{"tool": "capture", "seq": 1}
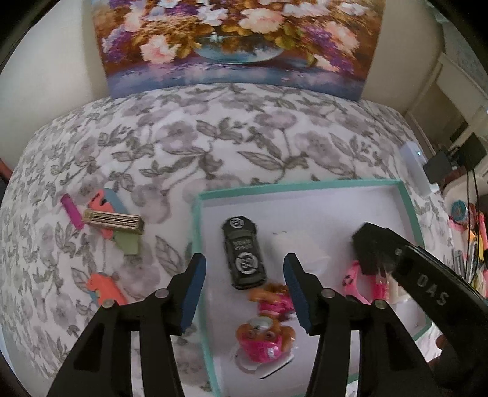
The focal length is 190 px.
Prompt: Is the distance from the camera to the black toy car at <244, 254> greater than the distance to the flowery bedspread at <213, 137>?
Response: no

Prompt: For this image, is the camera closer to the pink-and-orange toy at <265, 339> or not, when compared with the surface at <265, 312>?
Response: yes

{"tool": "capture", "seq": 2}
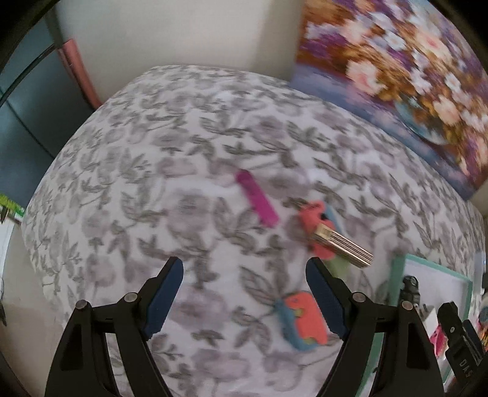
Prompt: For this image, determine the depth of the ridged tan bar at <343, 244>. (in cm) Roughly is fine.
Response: Its depth is about 18 cm.

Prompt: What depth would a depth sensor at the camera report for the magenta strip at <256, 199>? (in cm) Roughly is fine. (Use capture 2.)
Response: It's about 23 cm away.

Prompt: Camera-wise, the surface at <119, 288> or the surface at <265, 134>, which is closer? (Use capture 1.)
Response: The surface at <119, 288>.

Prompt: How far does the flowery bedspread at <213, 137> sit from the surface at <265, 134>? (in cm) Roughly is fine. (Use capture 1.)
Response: My estimate is 8 cm.

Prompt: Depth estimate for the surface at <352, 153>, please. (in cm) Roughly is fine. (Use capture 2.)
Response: Maybe 27 cm.

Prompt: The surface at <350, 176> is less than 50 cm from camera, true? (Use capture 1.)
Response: yes

